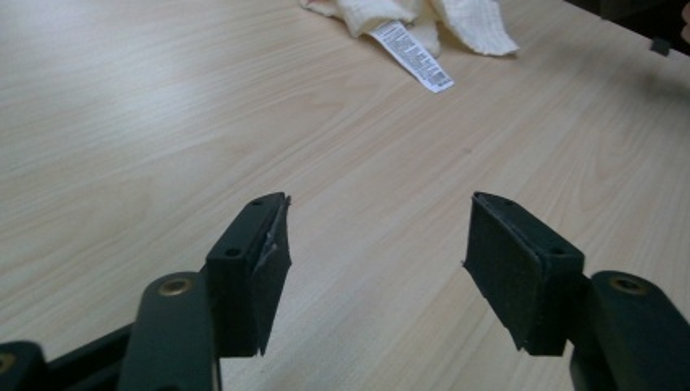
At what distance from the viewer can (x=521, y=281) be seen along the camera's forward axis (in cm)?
7.9

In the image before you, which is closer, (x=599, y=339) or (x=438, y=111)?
(x=599, y=339)

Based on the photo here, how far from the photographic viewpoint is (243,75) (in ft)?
0.842

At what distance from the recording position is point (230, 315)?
70 mm

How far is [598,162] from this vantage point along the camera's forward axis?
26.3 centimetres

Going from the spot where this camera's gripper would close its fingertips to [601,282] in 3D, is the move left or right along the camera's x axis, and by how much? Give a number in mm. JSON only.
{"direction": "right", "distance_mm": 40}

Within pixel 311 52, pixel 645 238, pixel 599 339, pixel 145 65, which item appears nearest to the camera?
pixel 599 339

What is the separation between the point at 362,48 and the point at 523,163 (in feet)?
0.543

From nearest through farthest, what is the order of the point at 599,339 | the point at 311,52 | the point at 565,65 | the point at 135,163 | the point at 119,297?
the point at 599,339 → the point at 119,297 → the point at 135,163 → the point at 311,52 → the point at 565,65

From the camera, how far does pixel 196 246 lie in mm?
169

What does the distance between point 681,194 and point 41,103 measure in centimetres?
43.1

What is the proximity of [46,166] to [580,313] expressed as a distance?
235 mm

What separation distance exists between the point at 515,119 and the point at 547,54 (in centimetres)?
14.3

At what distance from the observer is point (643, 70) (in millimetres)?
379

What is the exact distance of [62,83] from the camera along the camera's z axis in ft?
0.727

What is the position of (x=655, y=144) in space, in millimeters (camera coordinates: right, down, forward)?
(259, -43, 293)

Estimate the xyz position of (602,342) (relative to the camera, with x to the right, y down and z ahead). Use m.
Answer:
(0.044, 0.025, 0.060)

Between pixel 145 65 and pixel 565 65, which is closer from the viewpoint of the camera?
pixel 145 65

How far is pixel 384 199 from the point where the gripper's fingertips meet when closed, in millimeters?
94

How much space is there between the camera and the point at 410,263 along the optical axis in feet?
0.601

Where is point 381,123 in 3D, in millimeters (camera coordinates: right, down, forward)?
(26, -51, 249)

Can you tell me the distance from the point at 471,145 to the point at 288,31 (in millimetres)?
183

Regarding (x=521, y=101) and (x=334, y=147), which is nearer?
(x=334, y=147)

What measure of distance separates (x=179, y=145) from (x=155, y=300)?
16.3cm

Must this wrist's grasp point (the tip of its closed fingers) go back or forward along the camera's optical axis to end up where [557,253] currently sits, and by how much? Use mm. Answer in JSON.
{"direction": "back", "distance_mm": 40}

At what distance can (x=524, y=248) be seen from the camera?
78 millimetres

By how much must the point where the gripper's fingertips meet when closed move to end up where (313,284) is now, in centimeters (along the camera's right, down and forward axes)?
(-2.5, 3.4, 5.4)
